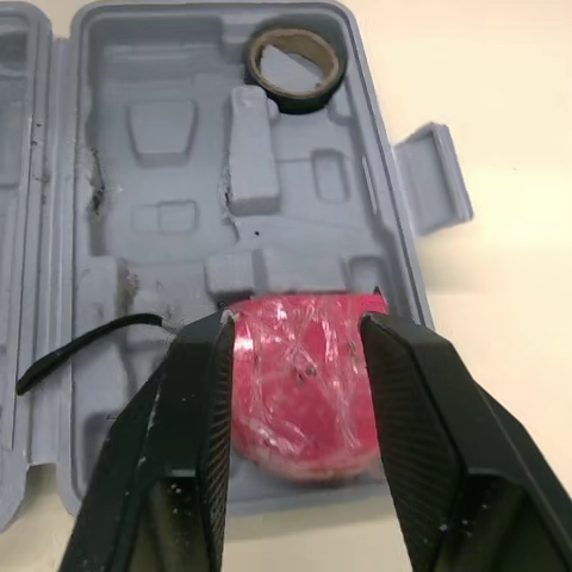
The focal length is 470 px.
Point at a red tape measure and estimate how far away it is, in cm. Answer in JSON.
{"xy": [298, 392], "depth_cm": 14.2}
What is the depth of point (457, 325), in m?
0.18
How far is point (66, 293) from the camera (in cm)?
15.0
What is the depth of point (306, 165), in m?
0.19
